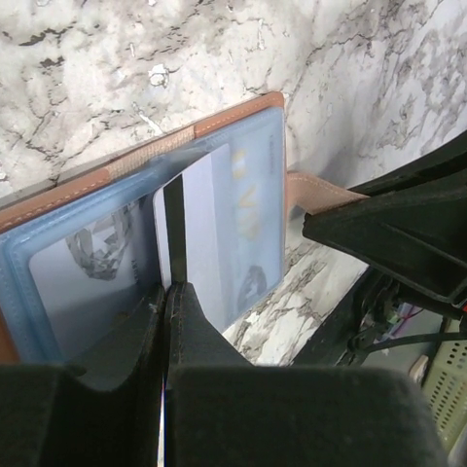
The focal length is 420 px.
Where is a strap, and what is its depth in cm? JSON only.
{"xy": [313, 194], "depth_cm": 21.9}
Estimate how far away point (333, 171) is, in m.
0.26
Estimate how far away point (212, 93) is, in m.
0.16
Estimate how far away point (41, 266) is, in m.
0.12
